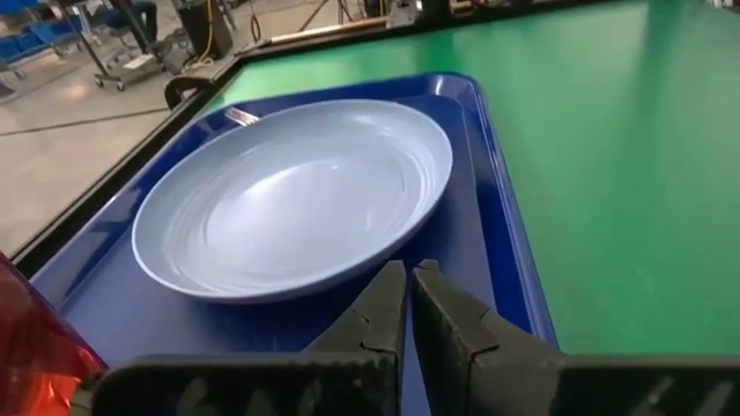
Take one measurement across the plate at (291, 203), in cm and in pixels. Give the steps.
True size ≈ 22.4 cm
Edge pixels: (135, 256), (451, 150)
Size in pixels = √((451 − 135)² + (256 − 150)²) = 333 px
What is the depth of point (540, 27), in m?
0.475
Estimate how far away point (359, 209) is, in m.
0.272
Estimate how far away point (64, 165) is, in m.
2.475
